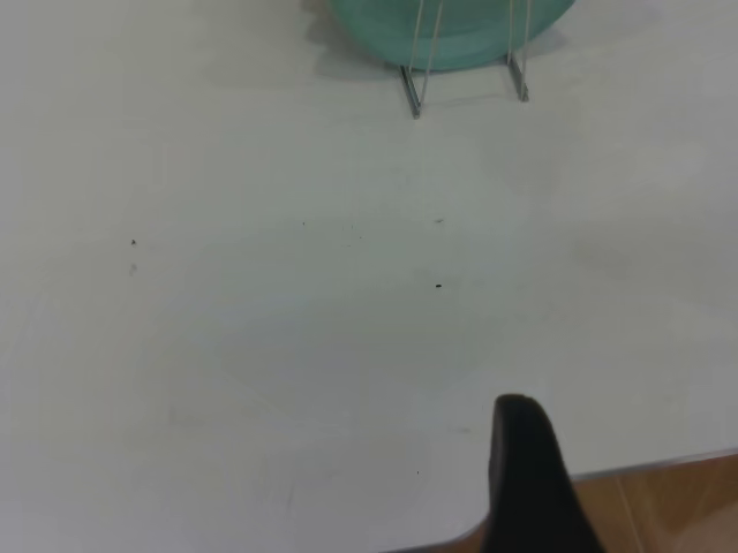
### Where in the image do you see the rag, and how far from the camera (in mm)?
no rag visible

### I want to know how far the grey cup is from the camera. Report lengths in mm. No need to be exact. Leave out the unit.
not visible

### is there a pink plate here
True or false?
false

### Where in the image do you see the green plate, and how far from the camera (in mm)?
column 461, row 40, 548 mm

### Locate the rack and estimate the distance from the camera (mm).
column 411, row 92, 545 mm

